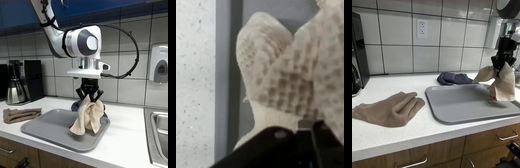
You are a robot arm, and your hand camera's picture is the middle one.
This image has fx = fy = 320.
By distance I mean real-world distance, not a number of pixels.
Pixel (201, 137) and pixel (210, 28): distance? Answer in a sentence.

distance from pixel (201, 137) to pixel (210, 28) is roughly 4.1 inches

Pixel (204, 28) and pixel (184, 83): distance? Answer in a sentence.

distance from pixel (204, 28) to pixel (184, 83) is roughly 2.1 inches

Pixel (300, 105) and pixel (294, 93): distance? Answer in a sentence.

distance from pixel (300, 105) to pixel (294, 93) is roughly 0.2 inches

Let me know the depth of pixel (204, 28). Answer in a sentence.

The range from the camera to pixel (204, 28) is 10.8 inches.

